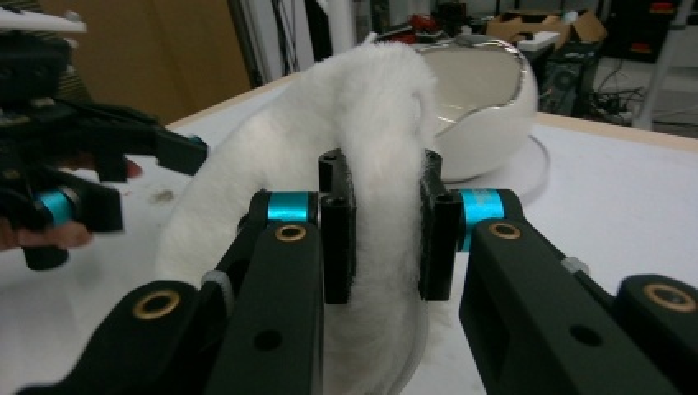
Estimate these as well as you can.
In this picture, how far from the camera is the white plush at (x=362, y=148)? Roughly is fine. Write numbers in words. ten centimetres
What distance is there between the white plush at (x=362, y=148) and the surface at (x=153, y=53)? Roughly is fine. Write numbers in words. one hundred eighty-six centimetres
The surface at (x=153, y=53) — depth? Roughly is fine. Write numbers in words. one hundred sixty-one centimetres
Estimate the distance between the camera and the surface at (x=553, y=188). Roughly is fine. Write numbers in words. thirty-one centimetres
